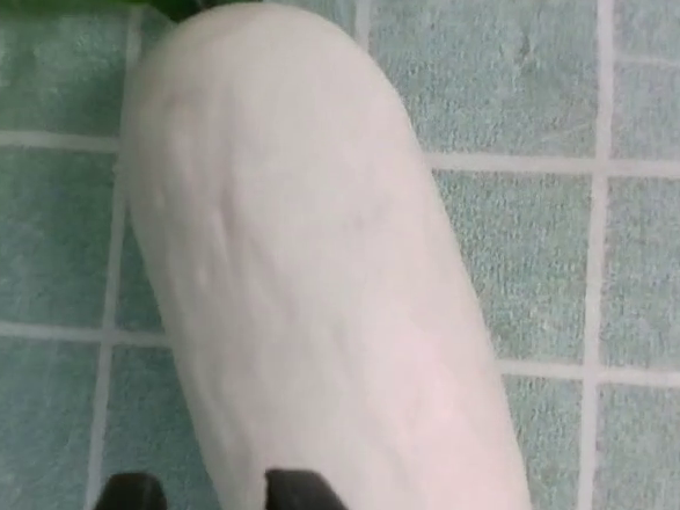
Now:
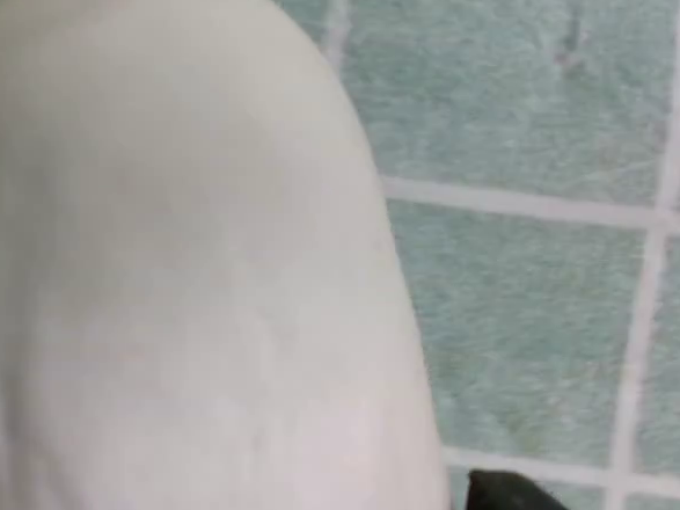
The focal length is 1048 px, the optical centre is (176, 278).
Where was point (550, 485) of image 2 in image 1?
[538, 380]
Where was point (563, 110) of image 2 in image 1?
[522, 96]
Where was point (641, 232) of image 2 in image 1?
[588, 176]
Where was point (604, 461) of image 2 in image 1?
[578, 358]
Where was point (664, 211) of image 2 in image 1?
[603, 159]
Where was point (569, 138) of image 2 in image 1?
[529, 115]
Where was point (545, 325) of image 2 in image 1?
[527, 253]
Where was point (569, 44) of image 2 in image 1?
[523, 51]
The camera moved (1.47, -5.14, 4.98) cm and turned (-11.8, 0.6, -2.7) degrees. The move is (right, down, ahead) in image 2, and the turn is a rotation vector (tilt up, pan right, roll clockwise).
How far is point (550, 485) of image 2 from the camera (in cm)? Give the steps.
In image 1: (538, 380)
Lens distortion: small
Corrected for the turn = (538, 380) rotated by (11.8, -0.6, 2.7) degrees = (525, 180)
Parallax in y = 180 − 485 = -305 px
Pixels from centre = 180 − 278 = -98 px
Depth = (focal length × move down − pixels from centre × move ahead) ÷ parallax = (1048 × (-5.14) − (-98) × 4.98) ÷ (-305) = (-5386.72 − (-488.04)) ÷ (-305) = -4898.68 ÷ (-305) = 16.1 cm
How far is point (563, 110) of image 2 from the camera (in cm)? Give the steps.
In image 1: (522, 96)
Lens distortion: small
Corrected for the turn = (522, 96) rotated by (11.8, -0.6, 2.7) degrees = (543, -119)
Parallax in y = -119 − 110 = -229 px
Pixels from centre = -119 − 278 = -397 px
Depth = (focal length × move down − pixels from centre × move ahead) ÷ parallax = (1048 × (-5.14) − (-397) × 4.98) ÷ (-229) = (-5386.72 − (-1977.06)) ÷ (-229) = -3409.66 ÷ (-229) = 14.9 cm
